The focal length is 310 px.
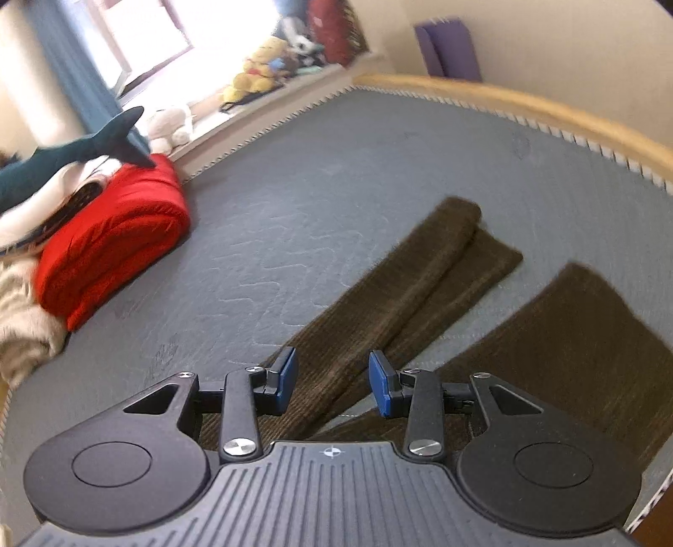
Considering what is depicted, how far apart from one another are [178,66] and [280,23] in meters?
0.77

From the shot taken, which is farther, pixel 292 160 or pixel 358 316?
pixel 292 160

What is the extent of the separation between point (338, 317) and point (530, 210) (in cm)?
32.7

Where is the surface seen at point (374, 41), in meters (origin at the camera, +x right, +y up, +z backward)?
(0.196, 1.092, -1.121)

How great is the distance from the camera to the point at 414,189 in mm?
545

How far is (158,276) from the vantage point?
756 millimetres

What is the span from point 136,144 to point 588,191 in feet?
3.92

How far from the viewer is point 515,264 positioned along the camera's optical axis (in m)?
0.35

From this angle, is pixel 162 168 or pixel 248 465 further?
pixel 162 168

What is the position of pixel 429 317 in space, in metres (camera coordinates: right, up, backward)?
(0.116, -0.041, -0.362)

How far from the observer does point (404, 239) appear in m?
0.45

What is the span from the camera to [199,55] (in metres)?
1.52

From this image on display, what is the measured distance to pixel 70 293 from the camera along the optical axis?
2.451ft

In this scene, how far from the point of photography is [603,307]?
10.04 inches

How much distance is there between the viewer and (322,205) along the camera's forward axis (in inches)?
24.83

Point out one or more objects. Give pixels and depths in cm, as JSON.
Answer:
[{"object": "grey quilted bed", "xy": [337, 202], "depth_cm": 61.5}, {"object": "red folded blanket", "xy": [114, 236], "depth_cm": 70.9}]

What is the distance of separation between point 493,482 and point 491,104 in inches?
33.18

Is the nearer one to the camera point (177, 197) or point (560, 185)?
point (560, 185)
